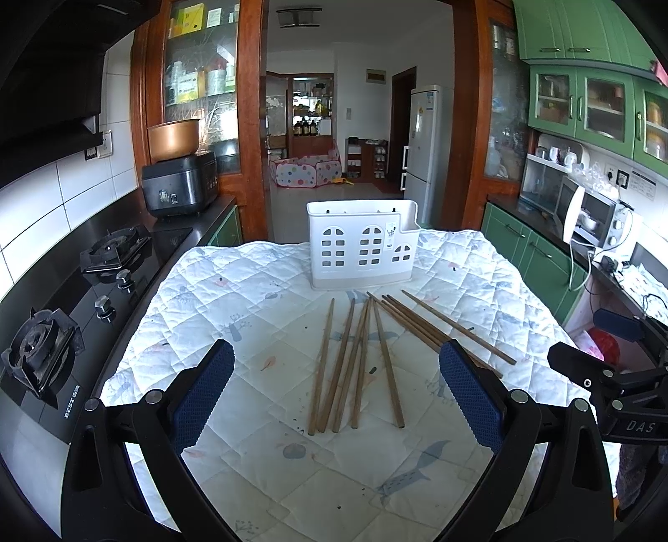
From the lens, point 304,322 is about 0.389 m away.
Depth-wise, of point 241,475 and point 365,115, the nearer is point 241,475.
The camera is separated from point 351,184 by 4.173 m.
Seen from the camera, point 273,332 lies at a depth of 0.368 m.
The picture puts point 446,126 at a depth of 1.691 m.
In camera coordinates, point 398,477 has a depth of 0.189 m.
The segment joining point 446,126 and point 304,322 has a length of 2.011 m.
